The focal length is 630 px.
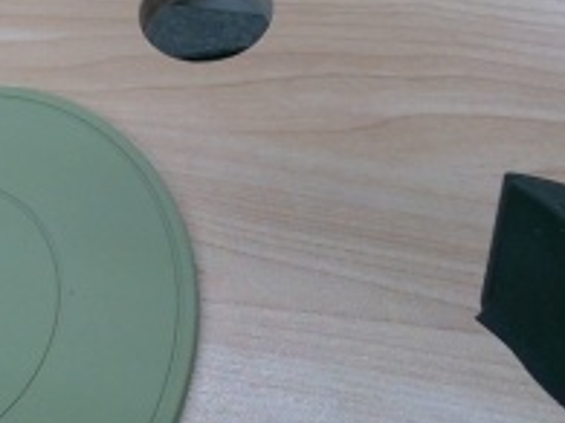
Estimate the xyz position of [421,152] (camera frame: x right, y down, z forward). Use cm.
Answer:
(4.2, -1.9, 20.8)

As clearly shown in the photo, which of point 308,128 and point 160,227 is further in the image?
point 308,128

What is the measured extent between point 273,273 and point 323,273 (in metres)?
0.014

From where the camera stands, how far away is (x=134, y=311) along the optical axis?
7.08 inches

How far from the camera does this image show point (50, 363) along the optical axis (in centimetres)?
17.3

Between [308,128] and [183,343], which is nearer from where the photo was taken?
[183,343]

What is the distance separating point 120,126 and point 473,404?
13.3 centimetres

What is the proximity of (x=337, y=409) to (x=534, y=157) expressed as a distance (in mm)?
99

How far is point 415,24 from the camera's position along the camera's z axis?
22.9cm

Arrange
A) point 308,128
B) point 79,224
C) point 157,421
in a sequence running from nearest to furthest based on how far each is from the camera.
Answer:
point 157,421 → point 79,224 → point 308,128

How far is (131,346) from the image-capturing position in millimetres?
176

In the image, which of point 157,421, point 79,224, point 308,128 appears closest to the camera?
point 157,421

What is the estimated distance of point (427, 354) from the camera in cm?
18.2

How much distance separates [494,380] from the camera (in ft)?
0.591

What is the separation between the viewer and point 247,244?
192 mm

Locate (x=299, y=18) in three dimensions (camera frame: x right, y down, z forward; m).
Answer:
(0.006, -0.070, 0.229)

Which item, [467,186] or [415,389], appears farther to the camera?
[467,186]

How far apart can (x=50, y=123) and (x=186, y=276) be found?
0.072 meters

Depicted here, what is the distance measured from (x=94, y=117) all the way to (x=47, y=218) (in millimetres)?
38

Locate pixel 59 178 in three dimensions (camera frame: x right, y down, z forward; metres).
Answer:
(-0.072, -0.010, 0.194)

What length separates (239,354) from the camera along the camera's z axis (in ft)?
0.586

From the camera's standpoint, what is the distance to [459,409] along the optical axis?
6.95 inches
